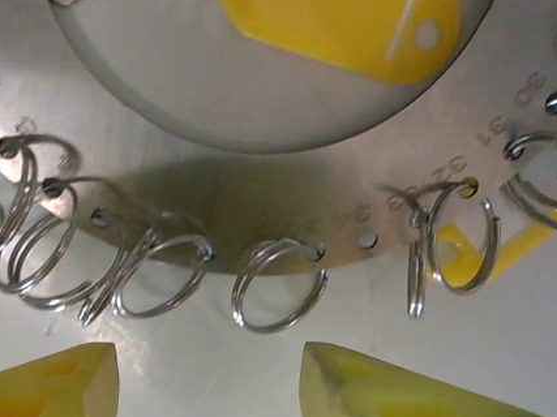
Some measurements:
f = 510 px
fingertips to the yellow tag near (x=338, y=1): right: 0.9 inches, up: 2.4 inches, forward: 1.3 inches
